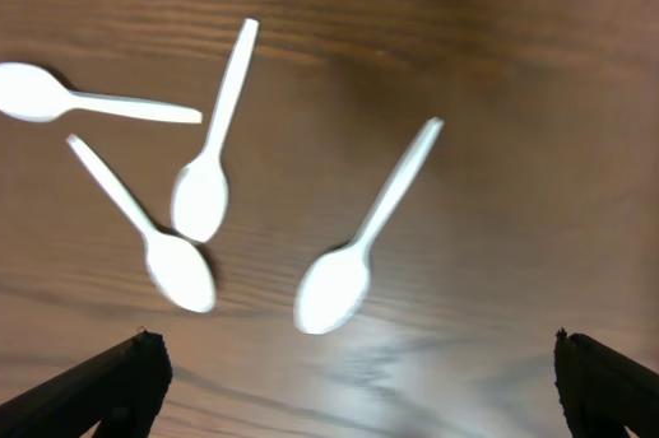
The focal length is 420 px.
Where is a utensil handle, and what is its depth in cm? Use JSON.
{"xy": [414, 155], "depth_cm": 28.7}
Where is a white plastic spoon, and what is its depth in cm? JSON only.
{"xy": [18, 87], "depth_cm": 32.1}
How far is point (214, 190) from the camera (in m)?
0.30
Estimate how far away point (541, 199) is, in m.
0.28
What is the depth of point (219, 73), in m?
0.30
